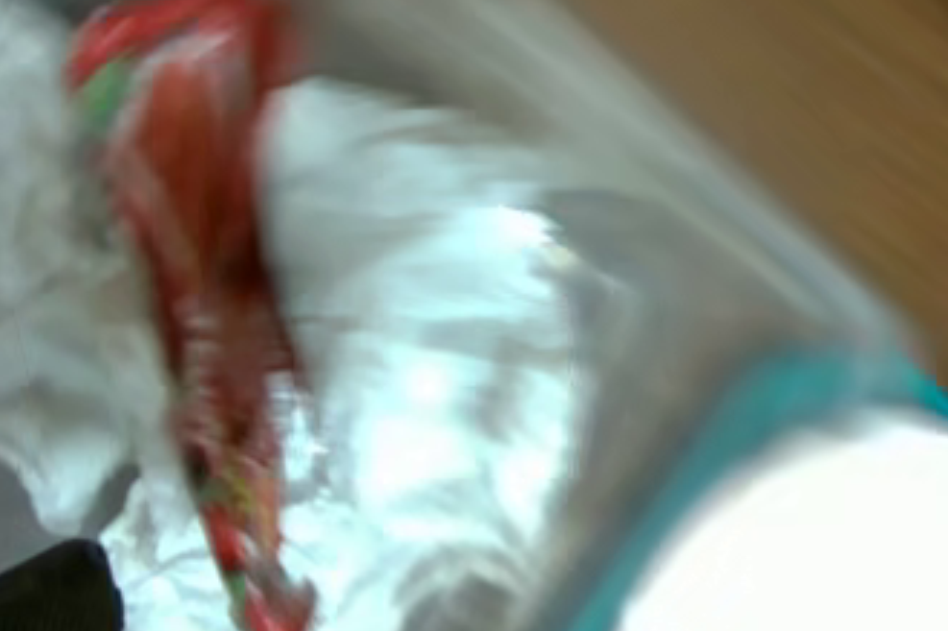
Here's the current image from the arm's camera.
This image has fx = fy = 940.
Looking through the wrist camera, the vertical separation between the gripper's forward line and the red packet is 1.1 inches up.
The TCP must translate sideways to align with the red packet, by 3.0 inches to the left.
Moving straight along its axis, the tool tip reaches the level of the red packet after 4.4 inches.
